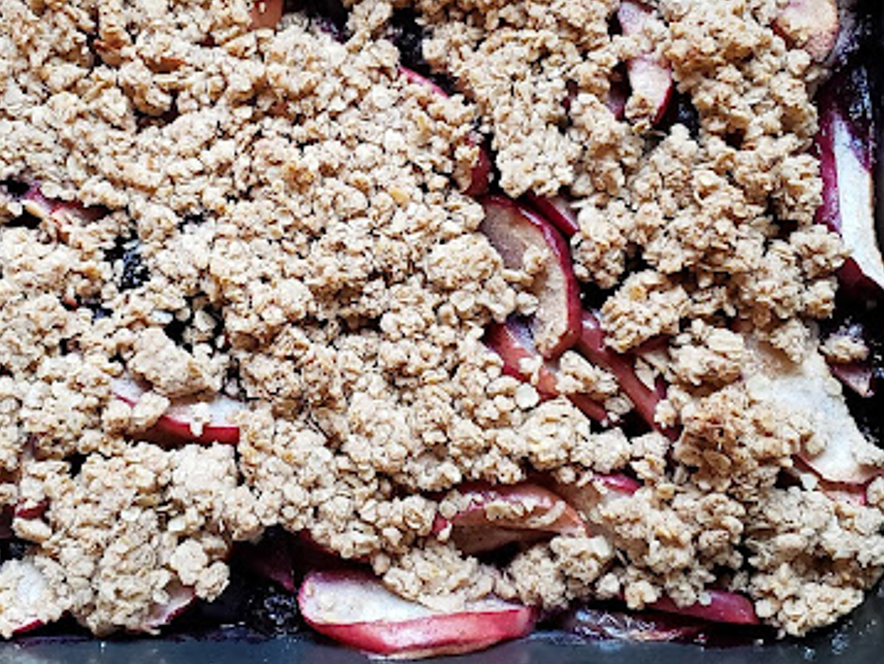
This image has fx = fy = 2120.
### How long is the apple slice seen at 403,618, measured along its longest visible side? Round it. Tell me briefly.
Maybe 6 cm.

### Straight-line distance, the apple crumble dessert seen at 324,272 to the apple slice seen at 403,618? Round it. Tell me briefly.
Approximately 9 cm.

